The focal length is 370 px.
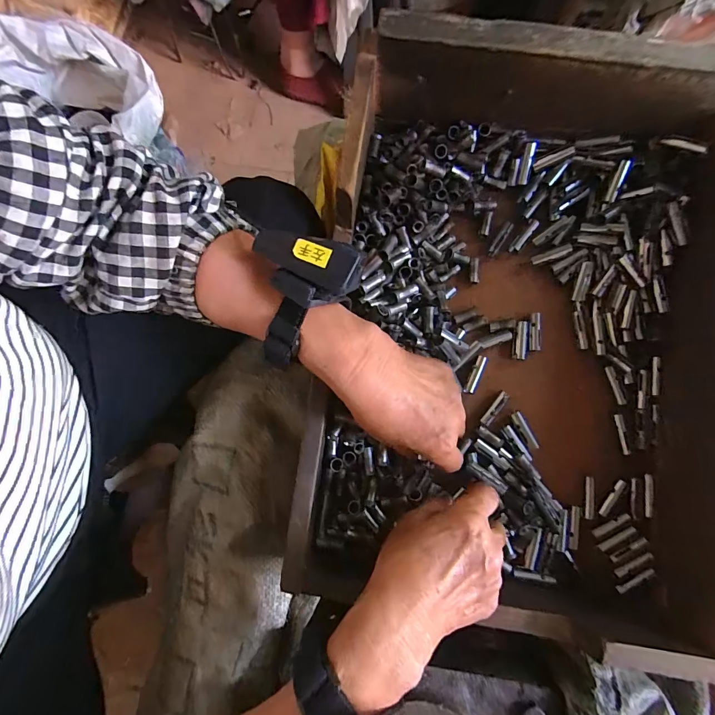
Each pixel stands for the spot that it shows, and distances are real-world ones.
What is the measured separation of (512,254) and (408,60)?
0.194m

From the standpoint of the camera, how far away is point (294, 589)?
0.289 meters

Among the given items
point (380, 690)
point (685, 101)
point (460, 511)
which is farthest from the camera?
point (685, 101)

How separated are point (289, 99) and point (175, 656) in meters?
1.085

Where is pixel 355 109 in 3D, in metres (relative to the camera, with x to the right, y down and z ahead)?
(-0.002, -0.202, 0.305)

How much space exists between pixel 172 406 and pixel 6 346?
216 mm

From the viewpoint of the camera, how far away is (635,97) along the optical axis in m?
0.311

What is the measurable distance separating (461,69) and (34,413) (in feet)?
1.390

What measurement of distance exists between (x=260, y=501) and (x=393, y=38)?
407mm

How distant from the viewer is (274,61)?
2.985 feet

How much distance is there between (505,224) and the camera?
1.231ft

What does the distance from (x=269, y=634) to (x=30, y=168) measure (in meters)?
0.381

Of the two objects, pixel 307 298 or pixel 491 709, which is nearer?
pixel 307 298

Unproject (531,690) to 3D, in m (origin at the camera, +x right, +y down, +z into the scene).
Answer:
(0.136, 0.261, 0.293)

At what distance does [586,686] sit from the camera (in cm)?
29.4

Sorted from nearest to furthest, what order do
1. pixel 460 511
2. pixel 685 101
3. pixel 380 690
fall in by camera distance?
pixel 380 690
pixel 460 511
pixel 685 101

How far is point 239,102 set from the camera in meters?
0.959

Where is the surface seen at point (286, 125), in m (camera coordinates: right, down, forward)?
(-0.175, -0.569, 0.919)

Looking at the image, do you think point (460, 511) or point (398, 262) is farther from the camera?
point (398, 262)

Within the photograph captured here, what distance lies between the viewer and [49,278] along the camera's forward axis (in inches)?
9.52

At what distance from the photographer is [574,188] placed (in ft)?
1.190

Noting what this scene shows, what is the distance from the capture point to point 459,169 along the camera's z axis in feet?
1.171
